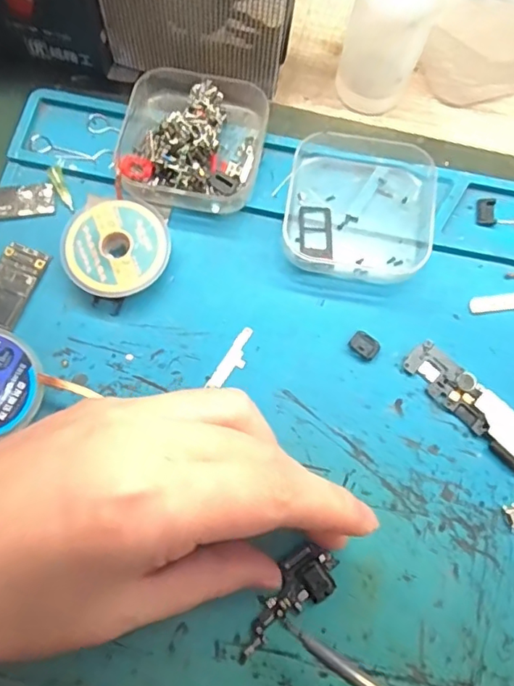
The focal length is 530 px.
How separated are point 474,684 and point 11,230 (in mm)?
260

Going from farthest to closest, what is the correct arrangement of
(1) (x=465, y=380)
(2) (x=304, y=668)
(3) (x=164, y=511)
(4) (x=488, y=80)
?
(4) (x=488, y=80), (1) (x=465, y=380), (2) (x=304, y=668), (3) (x=164, y=511)

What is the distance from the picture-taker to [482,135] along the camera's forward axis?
266 millimetres

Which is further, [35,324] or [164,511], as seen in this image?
[35,324]

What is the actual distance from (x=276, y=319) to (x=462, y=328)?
81 mm

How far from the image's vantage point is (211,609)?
200 millimetres

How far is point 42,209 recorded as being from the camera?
241mm

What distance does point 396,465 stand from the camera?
0.711ft

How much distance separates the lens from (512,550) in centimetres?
20.9

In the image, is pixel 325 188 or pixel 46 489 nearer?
pixel 46 489

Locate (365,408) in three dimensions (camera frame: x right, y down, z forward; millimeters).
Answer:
(45, 27, 223)

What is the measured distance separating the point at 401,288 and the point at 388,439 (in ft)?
0.217

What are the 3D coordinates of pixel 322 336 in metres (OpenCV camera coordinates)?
(0.028, -0.003, 0.231)

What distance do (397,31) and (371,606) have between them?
230 mm

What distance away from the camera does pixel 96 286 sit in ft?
0.726

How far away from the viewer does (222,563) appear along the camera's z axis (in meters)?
0.184

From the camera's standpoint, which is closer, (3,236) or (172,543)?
(172,543)

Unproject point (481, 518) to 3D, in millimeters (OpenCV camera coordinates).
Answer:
(89, 69, 212)

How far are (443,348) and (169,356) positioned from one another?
4.63 inches

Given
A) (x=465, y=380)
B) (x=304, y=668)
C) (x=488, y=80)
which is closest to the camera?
(x=304, y=668)

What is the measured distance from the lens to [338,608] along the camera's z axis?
0.201 m

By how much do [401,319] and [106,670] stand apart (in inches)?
7.05

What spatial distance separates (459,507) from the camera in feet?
0.699
